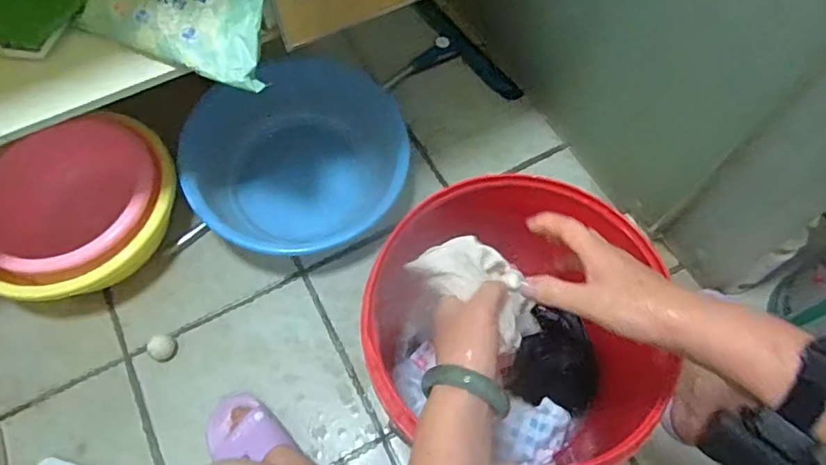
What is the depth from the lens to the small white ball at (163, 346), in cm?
84.2
